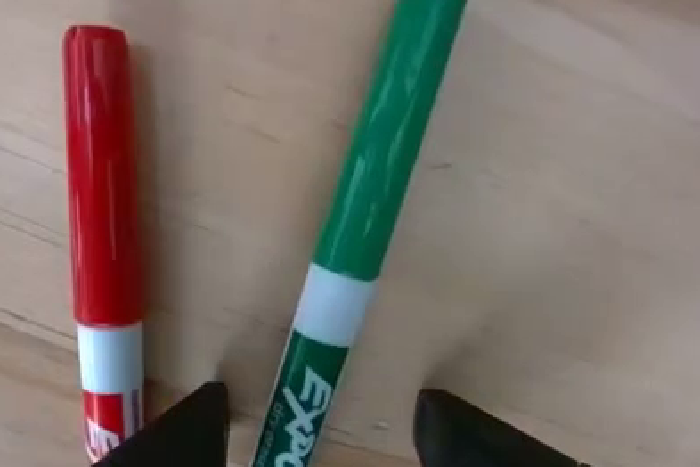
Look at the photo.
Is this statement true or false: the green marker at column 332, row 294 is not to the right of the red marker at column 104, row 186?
false

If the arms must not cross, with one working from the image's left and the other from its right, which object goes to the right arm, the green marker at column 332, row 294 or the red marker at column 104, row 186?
the green marker

